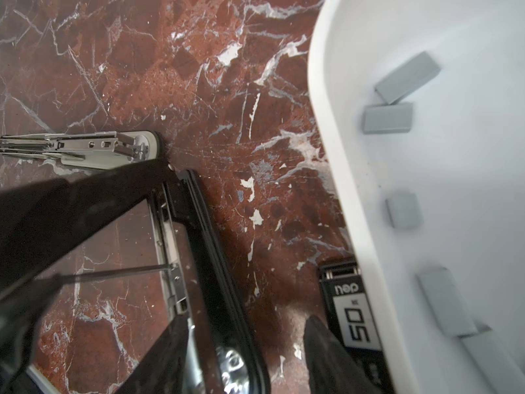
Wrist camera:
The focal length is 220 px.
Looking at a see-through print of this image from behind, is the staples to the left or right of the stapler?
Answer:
left
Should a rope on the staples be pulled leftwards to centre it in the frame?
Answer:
yes
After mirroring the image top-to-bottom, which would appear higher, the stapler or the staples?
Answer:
the stapler
